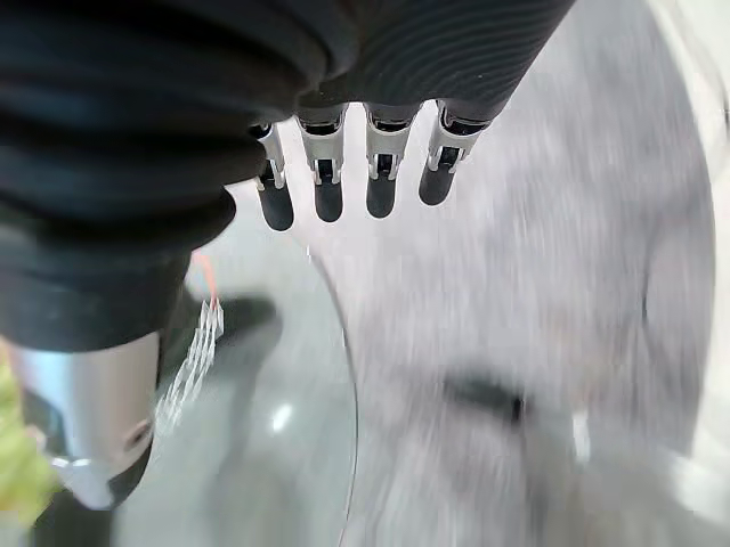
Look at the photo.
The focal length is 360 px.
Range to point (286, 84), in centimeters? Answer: The depth is 6 centimeters.
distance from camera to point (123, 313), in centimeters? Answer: Looks like 6 centimeters.
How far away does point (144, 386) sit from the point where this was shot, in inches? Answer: I'd say 3 inches.
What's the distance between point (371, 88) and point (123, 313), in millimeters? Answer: Best guess: 70 millimeters.
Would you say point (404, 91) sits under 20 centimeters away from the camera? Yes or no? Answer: yes
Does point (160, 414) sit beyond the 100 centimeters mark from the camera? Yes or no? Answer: no
